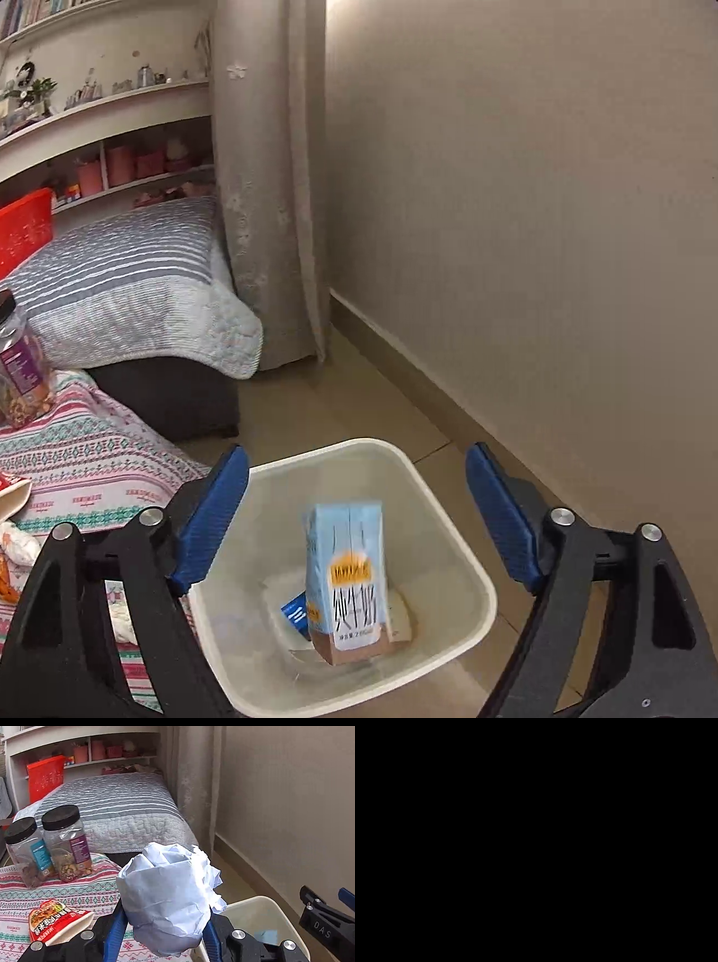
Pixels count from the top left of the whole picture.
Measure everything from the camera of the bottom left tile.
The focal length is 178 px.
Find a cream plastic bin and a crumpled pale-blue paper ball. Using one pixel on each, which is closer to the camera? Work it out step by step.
Cream plastic bin: at (279, 912), depth: about 33.6 cm
Crumpled pale-blue paper ball: at (169, 897), depth: about 8.5 cm
Compare the depths: 8.5 < 33.6
Closer to the camera: crumpled pale-blue paper ball
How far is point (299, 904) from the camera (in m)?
0.513
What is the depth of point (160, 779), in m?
0.764
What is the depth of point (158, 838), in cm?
48.8
